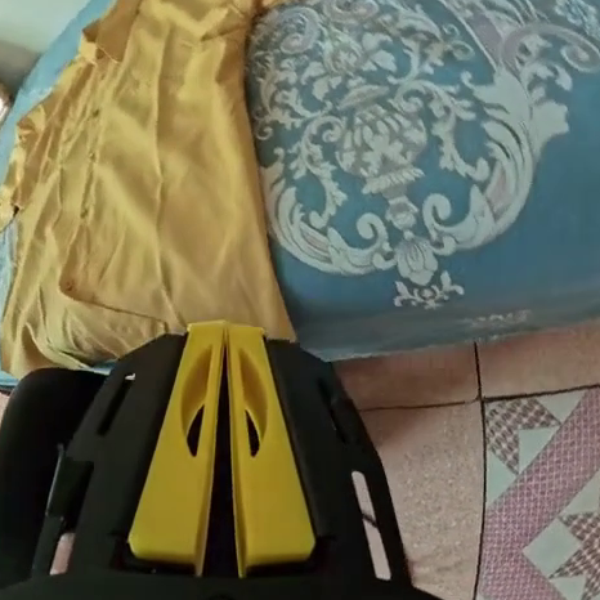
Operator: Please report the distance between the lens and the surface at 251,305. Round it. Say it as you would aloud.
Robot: thirty-five centimetres
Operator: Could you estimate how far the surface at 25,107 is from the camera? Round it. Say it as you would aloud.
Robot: ninety-three centimetres
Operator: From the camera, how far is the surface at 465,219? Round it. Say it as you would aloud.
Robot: twenty-eight centimetres
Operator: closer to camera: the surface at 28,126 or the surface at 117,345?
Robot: the surface at 117,345
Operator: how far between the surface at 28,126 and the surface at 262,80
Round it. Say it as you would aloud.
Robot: eighty-eight centimetres
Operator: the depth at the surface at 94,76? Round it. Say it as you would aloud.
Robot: sixty-six centimetres
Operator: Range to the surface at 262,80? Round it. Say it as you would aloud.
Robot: forty centimetres
